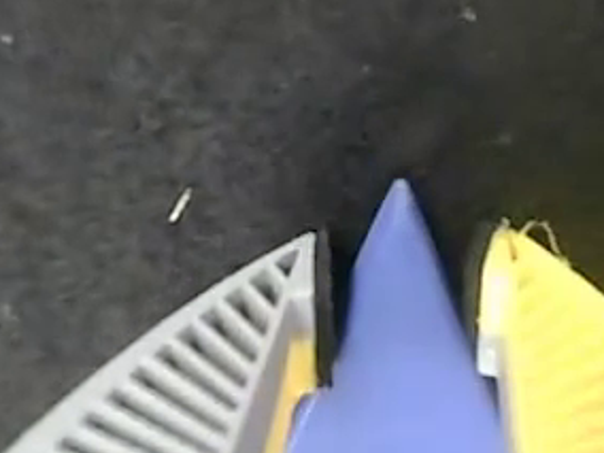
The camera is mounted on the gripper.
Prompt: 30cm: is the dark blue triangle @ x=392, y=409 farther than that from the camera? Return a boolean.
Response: false

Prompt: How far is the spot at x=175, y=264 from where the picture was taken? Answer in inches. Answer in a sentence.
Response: In this image, the depth of the spot at x=175, y=264 is roughly 5.1in.

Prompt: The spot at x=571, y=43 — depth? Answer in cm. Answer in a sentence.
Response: From the viewpoint of this photo, the spot at x=571, y=43 is 11.2cm away.

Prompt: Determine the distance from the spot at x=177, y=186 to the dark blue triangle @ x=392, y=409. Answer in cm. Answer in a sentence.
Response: The spot at x=177, y=186 and the dark blue triangle @ x=392, y=409 sit about 4.1cm from each other.

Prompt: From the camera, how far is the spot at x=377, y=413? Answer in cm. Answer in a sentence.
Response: The distance between the lens and the spot at x=377, y=413 is 12.9cm.

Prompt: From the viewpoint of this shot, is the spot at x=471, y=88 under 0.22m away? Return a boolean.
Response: true

